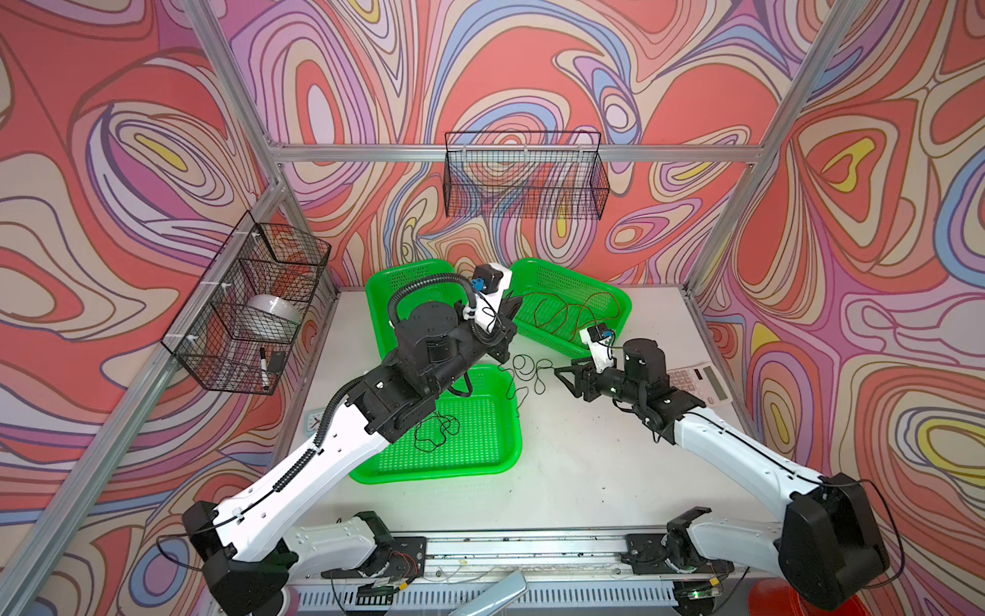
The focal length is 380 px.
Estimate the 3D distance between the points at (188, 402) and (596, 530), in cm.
83.7
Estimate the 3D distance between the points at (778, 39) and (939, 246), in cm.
52.2
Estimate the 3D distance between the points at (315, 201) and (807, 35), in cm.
119.1
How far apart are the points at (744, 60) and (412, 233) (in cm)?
89.8
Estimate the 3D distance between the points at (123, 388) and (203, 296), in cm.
19.9
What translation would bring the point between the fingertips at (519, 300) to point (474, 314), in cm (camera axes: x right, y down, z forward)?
-6.7, 2.6, -10.8
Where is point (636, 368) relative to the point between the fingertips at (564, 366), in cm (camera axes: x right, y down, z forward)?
9.3, -1.5, -17.8
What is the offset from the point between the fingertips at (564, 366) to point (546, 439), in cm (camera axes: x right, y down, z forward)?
-2.9, 18.5, 7.7
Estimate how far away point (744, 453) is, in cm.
50.1
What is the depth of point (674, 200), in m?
1.063
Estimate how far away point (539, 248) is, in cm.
118.1
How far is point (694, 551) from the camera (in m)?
0.642
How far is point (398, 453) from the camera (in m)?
0.879
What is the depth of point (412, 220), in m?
1.090
